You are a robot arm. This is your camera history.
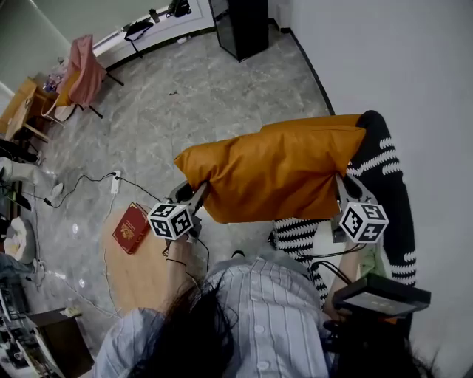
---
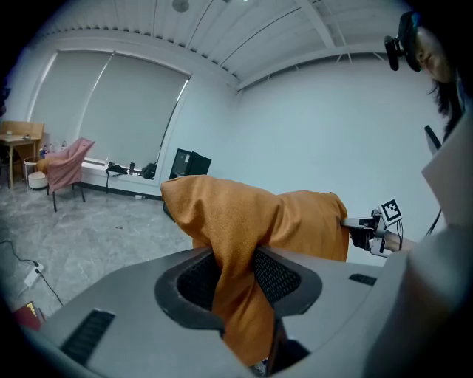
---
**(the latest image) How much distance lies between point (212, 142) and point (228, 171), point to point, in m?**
0.75 meters

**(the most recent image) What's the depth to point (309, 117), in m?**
0.91 meters

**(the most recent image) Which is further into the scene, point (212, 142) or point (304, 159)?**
point (212, 142)

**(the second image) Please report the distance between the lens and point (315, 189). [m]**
0.82 meters

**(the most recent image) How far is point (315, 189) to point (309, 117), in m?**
0.75 meters

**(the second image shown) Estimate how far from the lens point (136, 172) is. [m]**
1.65 meters

